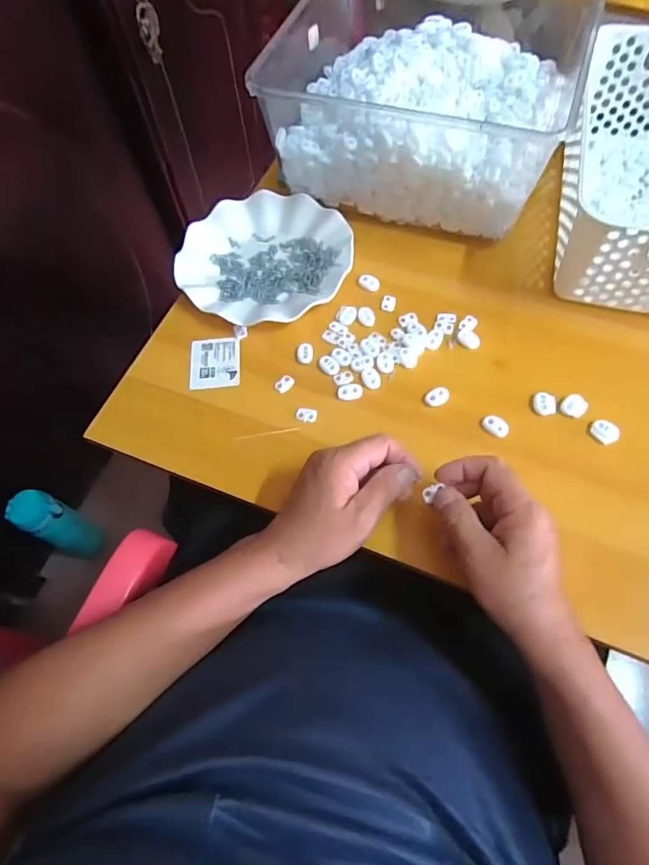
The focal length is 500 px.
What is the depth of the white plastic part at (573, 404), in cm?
45.2
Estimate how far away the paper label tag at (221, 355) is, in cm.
50.4
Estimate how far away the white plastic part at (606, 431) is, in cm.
43.7
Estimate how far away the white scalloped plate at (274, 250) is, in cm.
54.5
